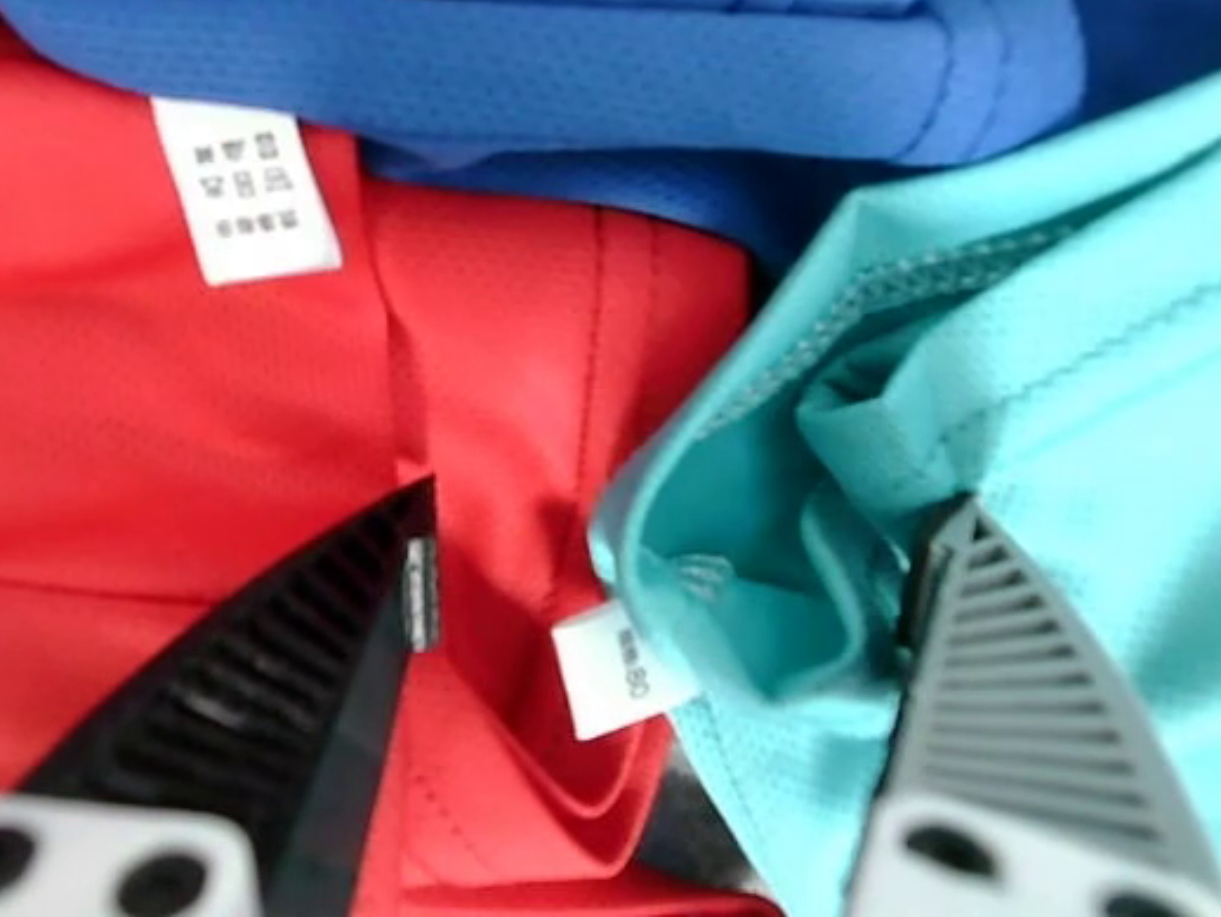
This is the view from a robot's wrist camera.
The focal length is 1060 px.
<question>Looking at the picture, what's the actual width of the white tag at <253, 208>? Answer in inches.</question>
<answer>About 0.5in</answer>
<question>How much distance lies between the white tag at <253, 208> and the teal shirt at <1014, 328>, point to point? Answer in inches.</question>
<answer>About 3.0in</answer>
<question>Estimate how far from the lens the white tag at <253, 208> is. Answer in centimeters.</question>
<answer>About 9.7cm</answer>
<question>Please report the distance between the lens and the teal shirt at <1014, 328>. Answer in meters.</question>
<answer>About 0.106m</answer>
